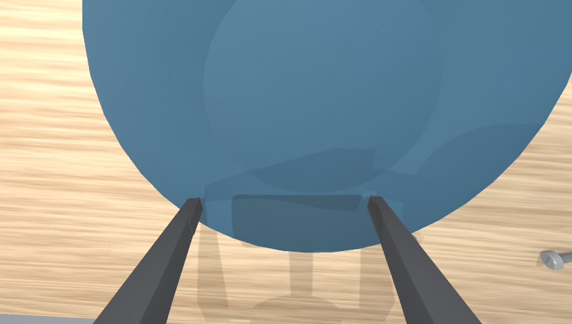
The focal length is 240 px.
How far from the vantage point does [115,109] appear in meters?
0.13

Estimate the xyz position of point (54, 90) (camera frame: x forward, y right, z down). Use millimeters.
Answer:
(142, -134, -41)

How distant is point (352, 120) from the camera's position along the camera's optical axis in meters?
0.14

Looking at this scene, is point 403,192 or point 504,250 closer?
point 403,192

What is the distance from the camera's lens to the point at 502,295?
0.852 feet

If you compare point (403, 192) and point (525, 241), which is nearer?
point (403, 192)

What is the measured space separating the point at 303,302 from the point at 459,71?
0.870 ft

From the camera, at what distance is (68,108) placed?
0.487ft

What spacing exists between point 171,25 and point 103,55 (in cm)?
3.5

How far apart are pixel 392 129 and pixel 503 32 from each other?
6.3 centimetres

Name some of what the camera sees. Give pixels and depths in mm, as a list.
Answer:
- plate (325, 105): 139 mm
- bolt (555, 259): 204 mm

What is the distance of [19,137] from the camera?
0.16 meters

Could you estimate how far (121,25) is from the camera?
0.355 feet

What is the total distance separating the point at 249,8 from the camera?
0.11 metres

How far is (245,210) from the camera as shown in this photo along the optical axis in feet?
0.58

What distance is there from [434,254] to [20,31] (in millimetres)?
324

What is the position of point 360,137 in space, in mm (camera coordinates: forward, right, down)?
(151, 46, -15)

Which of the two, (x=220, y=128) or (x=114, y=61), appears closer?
(x=114, y=61)
